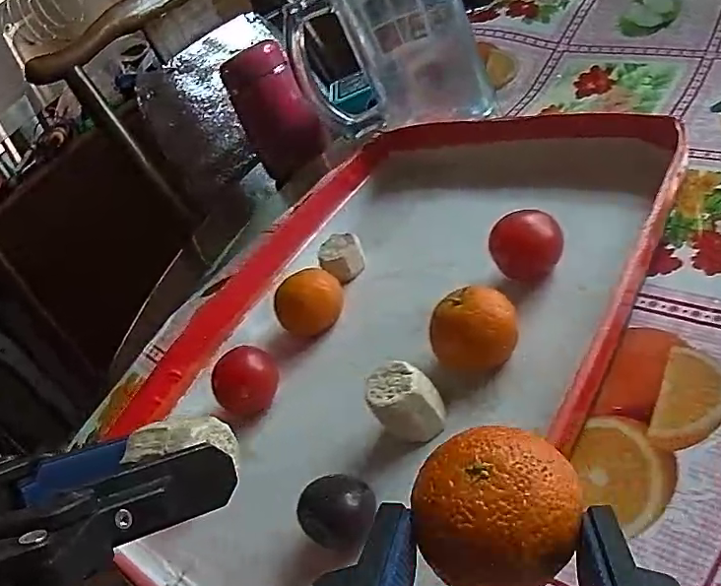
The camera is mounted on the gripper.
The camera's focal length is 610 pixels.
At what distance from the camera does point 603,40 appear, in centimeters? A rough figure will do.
42 cm.
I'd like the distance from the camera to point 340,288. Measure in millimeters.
302 mm.
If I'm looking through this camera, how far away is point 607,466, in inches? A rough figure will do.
7 in.
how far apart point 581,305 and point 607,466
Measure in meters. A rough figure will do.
0.08 m.
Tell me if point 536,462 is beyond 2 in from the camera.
Yes.
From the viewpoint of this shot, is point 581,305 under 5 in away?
No.
